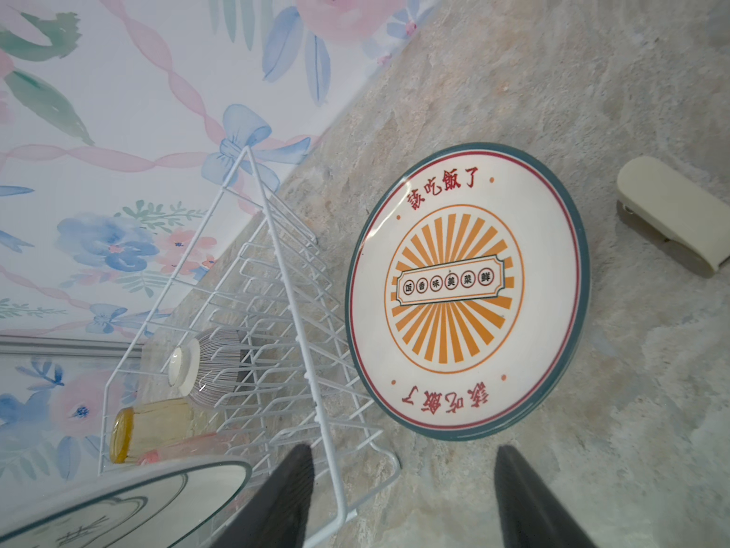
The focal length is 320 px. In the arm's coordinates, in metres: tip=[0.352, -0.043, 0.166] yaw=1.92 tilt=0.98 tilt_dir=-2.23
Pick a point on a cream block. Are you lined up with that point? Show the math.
Cream block: at (683, 220)
Where the gripper would land if lowered straight down: (544, 422)
Offset right in the image ≈ 0.090 m
Offset up in the image ≈ 0.094 m
Image right, in the arm's axes = (cos(yaw), sin(yaw)) = (cos(1.92), sin(1.92)) = (-0.342, 0.940)
Image up, in the arm's axes = (-sin(yaw), cos(yaw)) = (-0.940, -0.342)
Move = offset right × image right + offset up × image up = 0.090 × (-0.342, 0.940) + 0.094 × (-0.940, -0.342) = (-0.119, 0.052) m
New position = tip + move = (0.352, -0.043) + (-0.119, 0.052) = (0.233, 0.009) m
Distance to move = √((-0.119)² + 0.052²) = 0.130 m
Lined up (within 0.02 m)? 0.130 ≥ 0.02, so no
